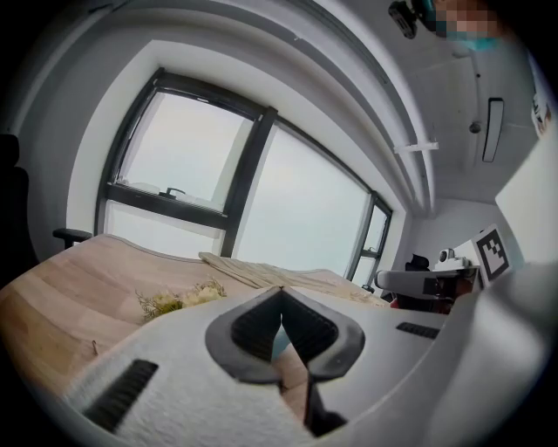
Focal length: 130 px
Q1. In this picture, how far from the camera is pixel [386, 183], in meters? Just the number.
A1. 1.289

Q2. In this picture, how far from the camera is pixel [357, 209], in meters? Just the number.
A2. 1.597

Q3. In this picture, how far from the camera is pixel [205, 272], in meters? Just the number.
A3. 0.446

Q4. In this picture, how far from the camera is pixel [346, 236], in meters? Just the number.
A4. 1.564

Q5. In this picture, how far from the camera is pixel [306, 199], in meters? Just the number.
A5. 1.190

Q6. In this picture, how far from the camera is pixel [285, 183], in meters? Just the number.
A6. 1.072

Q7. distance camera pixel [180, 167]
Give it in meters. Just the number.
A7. 0.709

